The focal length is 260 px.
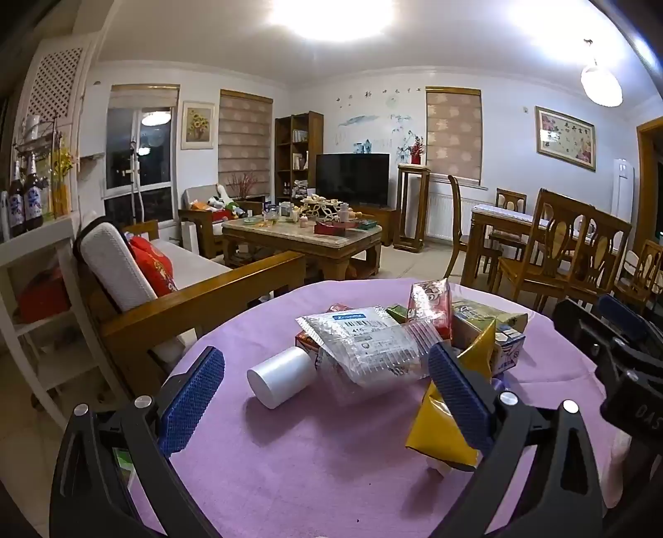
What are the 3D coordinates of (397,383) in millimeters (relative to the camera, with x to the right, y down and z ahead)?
(66, 99, 219)

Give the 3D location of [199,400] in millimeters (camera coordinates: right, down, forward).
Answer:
(-49, 48, 83)

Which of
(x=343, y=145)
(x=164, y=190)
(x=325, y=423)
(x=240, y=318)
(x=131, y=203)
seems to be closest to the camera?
(x=325, y=423)

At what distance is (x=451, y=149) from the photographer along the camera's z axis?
299.2cm

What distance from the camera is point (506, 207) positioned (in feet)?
8.660

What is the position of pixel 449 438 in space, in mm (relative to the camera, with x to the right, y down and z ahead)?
(82, 107, 131)

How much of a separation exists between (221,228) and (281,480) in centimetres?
291.7

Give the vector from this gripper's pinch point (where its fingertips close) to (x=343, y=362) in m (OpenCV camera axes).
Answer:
(0.015, 0.039, 0.084)

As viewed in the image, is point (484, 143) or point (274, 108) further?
point (274, 108)

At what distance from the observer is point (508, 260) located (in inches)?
61.28

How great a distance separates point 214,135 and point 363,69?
2629mm

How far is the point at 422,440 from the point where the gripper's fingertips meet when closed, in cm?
10.1

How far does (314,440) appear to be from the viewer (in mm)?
186

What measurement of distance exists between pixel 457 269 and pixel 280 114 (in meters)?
4.103

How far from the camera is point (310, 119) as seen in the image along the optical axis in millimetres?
3712

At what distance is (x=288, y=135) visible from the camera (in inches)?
161.26

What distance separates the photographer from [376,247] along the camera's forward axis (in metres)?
2.402

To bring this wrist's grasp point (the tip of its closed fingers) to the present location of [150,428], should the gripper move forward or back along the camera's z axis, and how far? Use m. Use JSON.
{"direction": "back", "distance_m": 0.078}

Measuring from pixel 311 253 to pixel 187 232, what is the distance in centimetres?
188.3

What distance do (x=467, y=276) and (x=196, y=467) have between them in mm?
2174

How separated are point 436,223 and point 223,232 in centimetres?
282.7

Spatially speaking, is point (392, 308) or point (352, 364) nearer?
point (352, 364)

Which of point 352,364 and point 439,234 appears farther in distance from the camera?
point 439,234

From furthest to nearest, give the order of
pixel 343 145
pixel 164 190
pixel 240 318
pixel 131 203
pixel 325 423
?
pixel 343 145, pixel 164 190, pixel 131 203, pixel 240 318, pixel 325 423

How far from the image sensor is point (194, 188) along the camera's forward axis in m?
3.179

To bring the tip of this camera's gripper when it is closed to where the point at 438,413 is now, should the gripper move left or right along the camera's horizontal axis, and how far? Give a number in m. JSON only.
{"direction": "right", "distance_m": 0.077}

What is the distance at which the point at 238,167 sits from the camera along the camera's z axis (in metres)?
3.781
